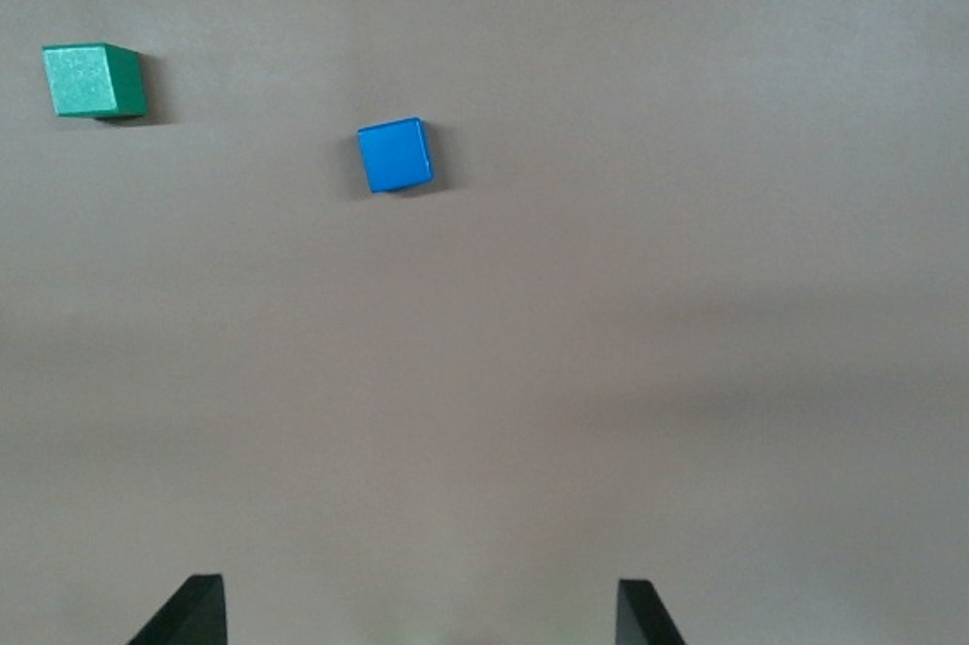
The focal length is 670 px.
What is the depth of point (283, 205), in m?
0.577
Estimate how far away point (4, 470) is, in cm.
64.8
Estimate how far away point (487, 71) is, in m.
0.547
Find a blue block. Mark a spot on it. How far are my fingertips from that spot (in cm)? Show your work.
Where the fingertips would meet: pixel (428, 596), depth ≈ 16.4 cm
Blue block: pixel (395, 157), depth ≈ 52.3 cm
Ahead = object depth - fingertip depth = 52.3 - 16.4 = 35.9 cm
Right of the fingertips ≈ -5.0 cm
Down from the fingertips ≈ -21.4 cm
Straight-line distance = √(ahead² + right² + down²) = √(35.9² + (-5.0)² + (-21.4)²) = 42.1 cm
